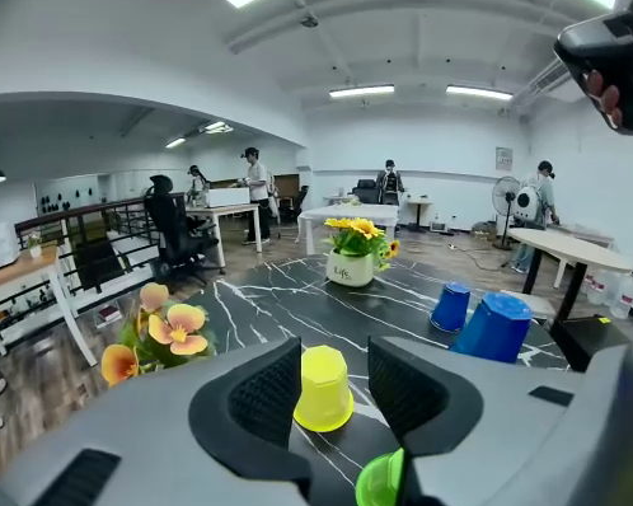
Of the point at (x=343, y=90) and the point at (x=223, y=172), the one with the larger depth is the point at (x=223, y=172).
From the look of it, the point at (x=490, y=233) is 364 cm from the camera.
From the viewpoint of this photo, the point at (x=393, y=127) is 412 cm away.
The distance from the camera to the point at (x=463, y=256) is 277 cm.
